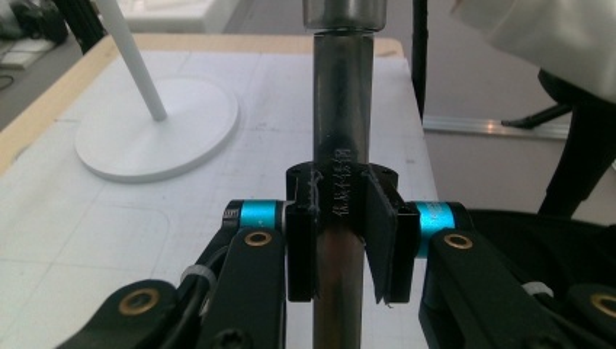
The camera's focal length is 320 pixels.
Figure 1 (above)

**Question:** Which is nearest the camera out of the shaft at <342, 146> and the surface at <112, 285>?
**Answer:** The shaft at <342, 146>

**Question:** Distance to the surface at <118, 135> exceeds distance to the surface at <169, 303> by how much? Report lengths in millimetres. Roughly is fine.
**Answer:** 343 millimeters

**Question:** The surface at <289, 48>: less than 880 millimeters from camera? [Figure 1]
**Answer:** Yes

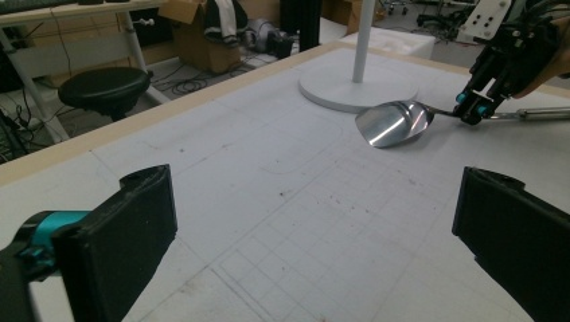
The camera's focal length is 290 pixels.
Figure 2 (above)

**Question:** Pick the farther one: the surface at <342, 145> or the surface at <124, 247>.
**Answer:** The surface at <342, 145>

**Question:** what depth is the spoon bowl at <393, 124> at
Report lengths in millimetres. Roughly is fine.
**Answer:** 396 millimeters

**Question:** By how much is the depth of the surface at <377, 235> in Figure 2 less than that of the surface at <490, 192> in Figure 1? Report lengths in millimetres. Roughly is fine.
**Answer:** 829 millimeters

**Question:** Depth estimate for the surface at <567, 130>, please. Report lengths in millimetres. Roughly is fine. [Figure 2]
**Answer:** 415 millimeters

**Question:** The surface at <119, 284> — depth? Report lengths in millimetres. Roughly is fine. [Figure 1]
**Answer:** 285 millimeters

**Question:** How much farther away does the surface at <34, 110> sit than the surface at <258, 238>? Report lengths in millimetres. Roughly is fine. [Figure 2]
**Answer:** 1383 millimeters

